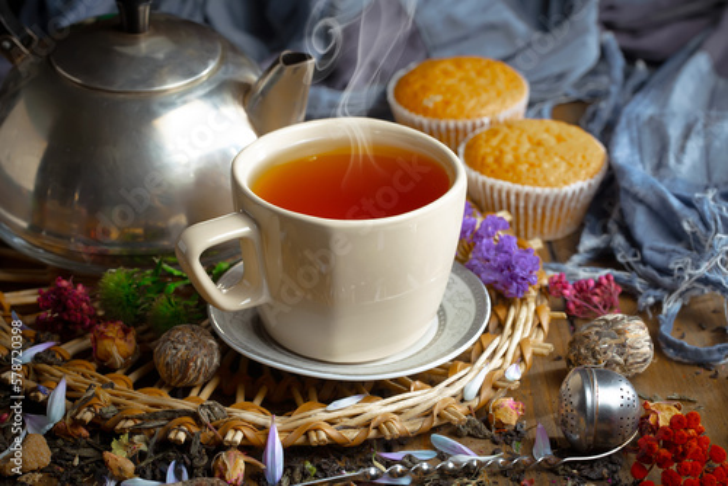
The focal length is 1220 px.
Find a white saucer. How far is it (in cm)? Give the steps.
Position in the image: (409, 361)
Endpoints: (229, 344), (485, 323)
Size in pixels = sqrt((485 - 229)^2 + (344 - 323)^2) = 257 px
Physical size: about 9.6 cm
Distance from the camera = focal length * physical size / size in pixels = 1220 * 9.6 / 257 = 45.6 cm
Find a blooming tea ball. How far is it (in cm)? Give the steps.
Position in the image: (612, 345)
Endpoints: (568, 347), (651, 344)
Size in pixels = sqrt((651 - 568)^2 + (347 - 344)^2) = 83 px
Physical size: about 3.2 cm
Distance from the camera = focal length * physical size / size in pixels = 1220 * 3.2 / 83 = 47.0 cm
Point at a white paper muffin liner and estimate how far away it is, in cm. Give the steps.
Position in the image: (535, 202)
Endpoints: (468, 194), (586, 210)
Size in pixels = sqrt((586 - 468)^2 + (210 - 194)^2) = 119 px
Physical size: about 5.8 cm
Distance from the camera = focal length * physical size / size in pixels = 1220 * 5.8 / 119 = 59.5 cm
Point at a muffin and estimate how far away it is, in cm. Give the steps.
Position in the image: (535, 173)
Endpoints: (460, 157), (597, 186)
Size in pixels = sqrt((597 - 460)^2 + (186 - 157)^2) = 140 px
Physical size: about 6.8 cm
Distance from the camera = focal length * physical size / size in pixels = 1220 * 6.8 / 140 = 59.3 cm
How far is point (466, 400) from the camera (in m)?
0.45
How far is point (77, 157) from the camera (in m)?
0.48
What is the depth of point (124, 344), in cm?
46.0
